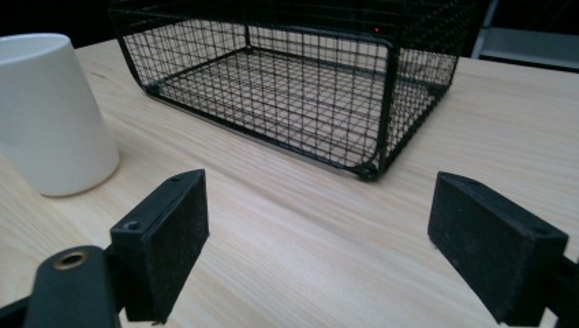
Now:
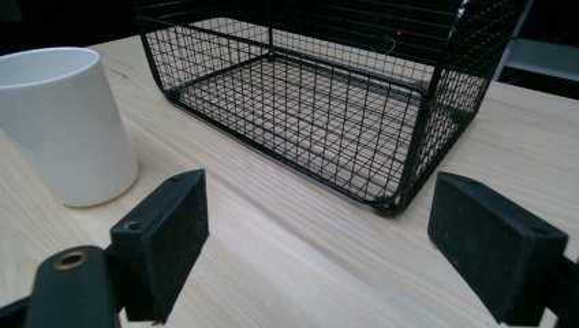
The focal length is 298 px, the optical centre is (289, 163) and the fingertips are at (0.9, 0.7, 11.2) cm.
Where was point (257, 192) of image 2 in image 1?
[240, 169]
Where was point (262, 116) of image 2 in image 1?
[242, 102]
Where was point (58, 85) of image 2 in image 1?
[24, 66]
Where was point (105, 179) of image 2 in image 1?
[85, 166]
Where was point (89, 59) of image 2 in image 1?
[57, 42]
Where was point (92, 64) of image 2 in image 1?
[61, 46]
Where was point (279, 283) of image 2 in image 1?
[265, 248]
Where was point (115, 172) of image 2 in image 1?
[94, 159]
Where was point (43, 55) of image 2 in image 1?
[7, 43]
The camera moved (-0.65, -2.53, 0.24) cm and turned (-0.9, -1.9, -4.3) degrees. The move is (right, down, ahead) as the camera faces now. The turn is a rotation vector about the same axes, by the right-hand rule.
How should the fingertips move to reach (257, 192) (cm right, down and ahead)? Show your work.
Same point in image 1: (240, 169)
Lens distortion: small
Without the rotation = (240, 169) rotated by (0.9, 1.9, 4.3) degrees = (250, 161)
Parallax in y = 161 - 192 = -31 px
Pixels from centre = 161 - 163 = -2 px
Depth = (focal length · move down - pixels from centre · move ahead) / parallax = (298 · (-2.53) - (-2) · 0.24) / (-31) = (-753.94 - (-0.48)) / (-31) = -753.46 / (-31) = 24.3 cm
Right of the camera = (x - centre x) · depth / focal length = (257 - 289) · 24.3 / 298 = -2.6 cm
Down from the camera = (y - centre y) · depth / focal length = (192 - 163) · 24.3 / 298 = 2.4 cm
From the fingertips = (right, down, depth) - fingertips = (-2.6, 2.4, 24.3) - (0.9, 0.7, 11.2) = (-3.5, 1.7, 13.1) cm
Between the fingers? no
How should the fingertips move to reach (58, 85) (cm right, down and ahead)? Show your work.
Same point in image 1: (24, 66)
Lens distortion: small
Without the rotation = (24, 66) rotated by (0.9, 1.9, 4.3) degrees = (48, 45)
Parallax in y = 45 - 85 = -40 px
Pixels from centre = 45 - 163 = -118 px
Depth = (focal length · move down - pixels from centre · move ahead) / parallax = (298 · (-2.53) - (-118) · 0.24) / (-40) = (-753.94 - (-28.32)) / (-40) = -725.62 / (-40) = 18.1 cm
Right of the camera ≈ -14.2 cm
Down from the camera ≈ -4.8 cm
From the fingertips = (right, down, depth) - fingertips = (-14.2, -4.8, 18.1) - (0.9, 0.7, 11.2) = (-15.1, -5.5, 6.9) cm
Between the fingers? no
